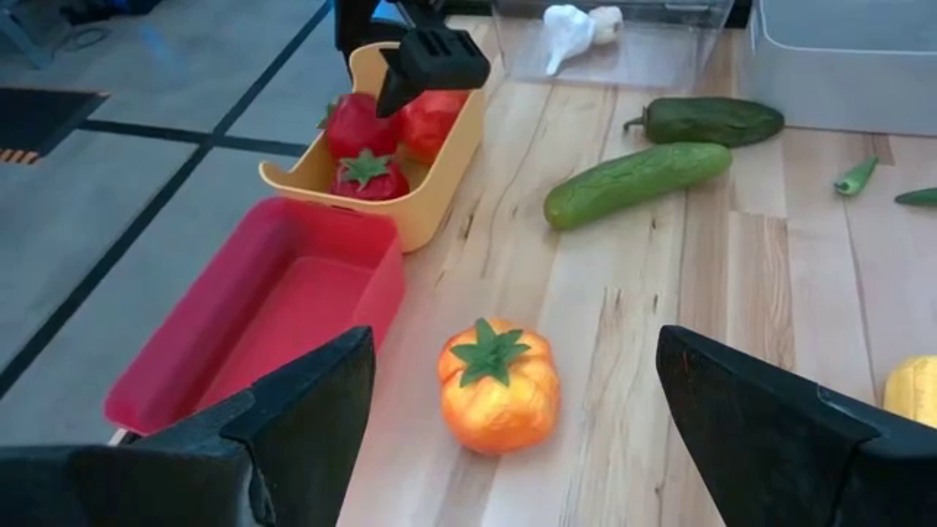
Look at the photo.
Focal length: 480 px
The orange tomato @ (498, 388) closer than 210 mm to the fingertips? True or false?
true
